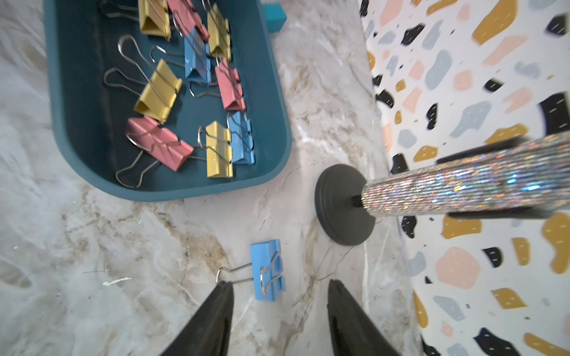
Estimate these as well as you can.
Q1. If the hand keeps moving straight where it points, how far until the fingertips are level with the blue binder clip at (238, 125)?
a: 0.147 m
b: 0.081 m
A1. a

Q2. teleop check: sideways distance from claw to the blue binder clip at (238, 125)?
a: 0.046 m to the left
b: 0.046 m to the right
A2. a

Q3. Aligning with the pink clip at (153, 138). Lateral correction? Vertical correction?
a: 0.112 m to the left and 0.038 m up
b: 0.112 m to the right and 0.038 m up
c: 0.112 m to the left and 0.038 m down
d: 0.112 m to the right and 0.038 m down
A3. a

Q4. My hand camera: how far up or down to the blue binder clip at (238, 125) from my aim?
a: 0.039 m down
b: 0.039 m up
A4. b

